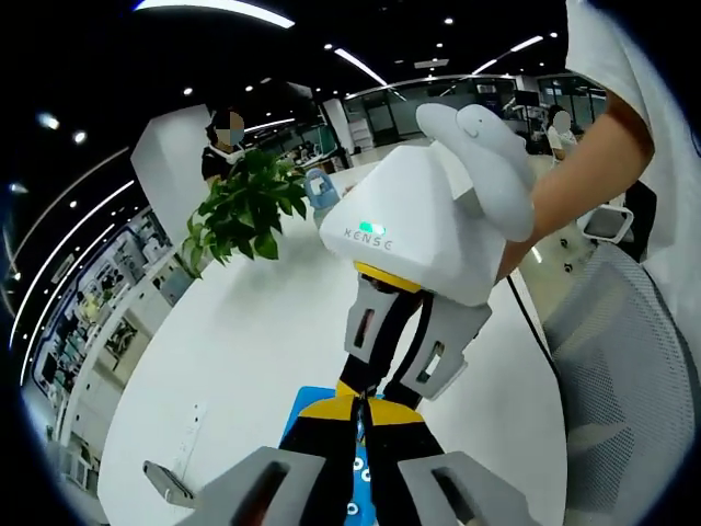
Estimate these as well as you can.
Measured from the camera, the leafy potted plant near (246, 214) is 0.432 metres away.
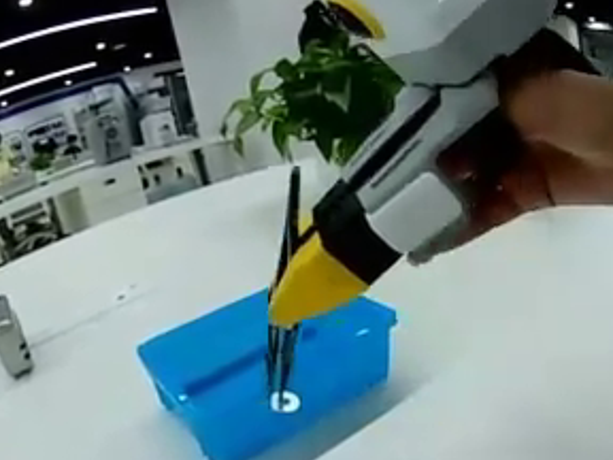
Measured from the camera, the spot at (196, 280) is 0.575 metres away.
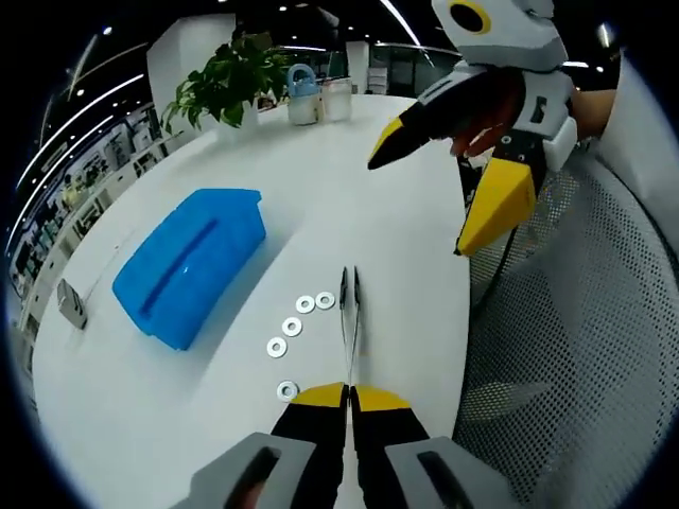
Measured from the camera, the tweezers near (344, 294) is 0.184 metres away.
